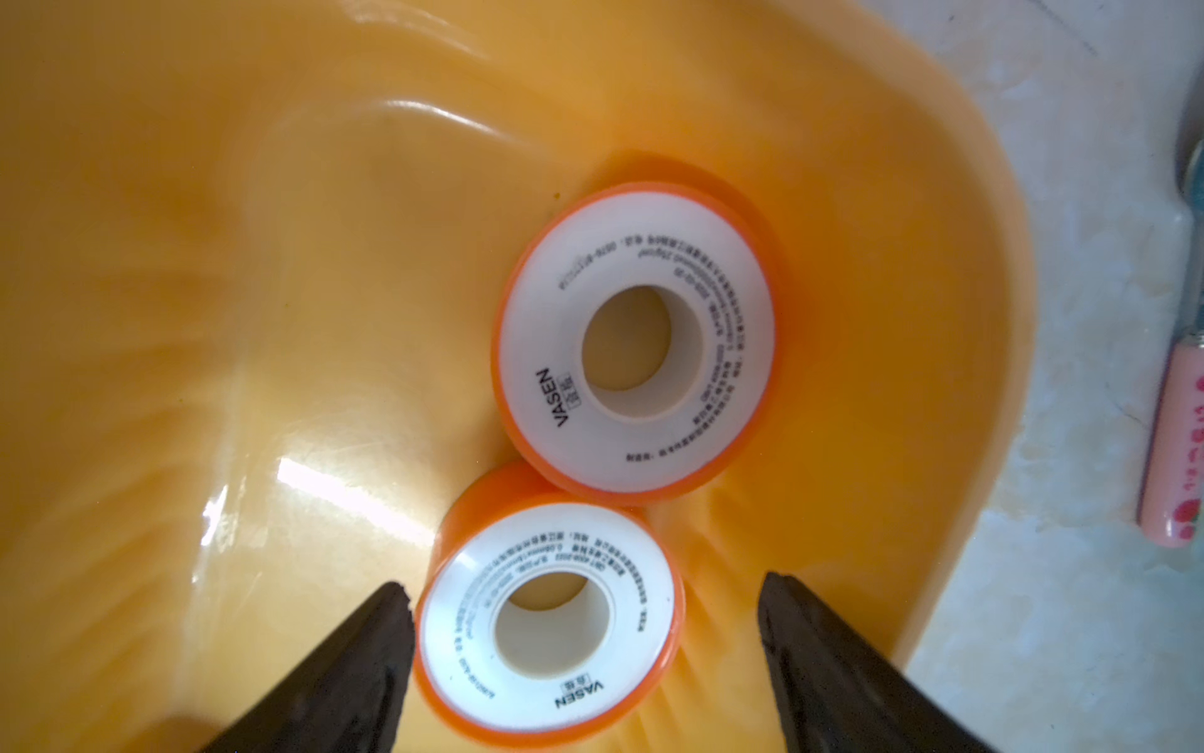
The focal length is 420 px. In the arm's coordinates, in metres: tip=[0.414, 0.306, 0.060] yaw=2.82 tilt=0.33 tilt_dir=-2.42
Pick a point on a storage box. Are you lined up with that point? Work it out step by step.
Storage box: pixel (195, 261)
Going straight down, the gripper lands at: (580, 559)
Offset right in the image ≈ -0.089 m
Offset up in the image ≈ 0.070 m
Image right, in the arm's axes = (cos(yaw), sin(yaw)) = (cos(2.82), sin(2.82)) = (-0.949, 0.316)
Image up, in the arm's axes = (-sin(yaw), cos(yaw)) = (-0.316, -0.949)
Move = offset right × image right + offset up × image up = -0.089 × (-0.949, 0.316) + 0.070 × (-0.316, -0.949) = (0.062, -0.095) m
Target = tip + move = (0.414, 0.306) + (0.062, -0.095) = (0.476, 0.211) m
Length of the move = √(0.062² + (-0.095)²) = 0.113 m
Lined up (within 0.02 m)? 0.113 ≥ 0.02, so no
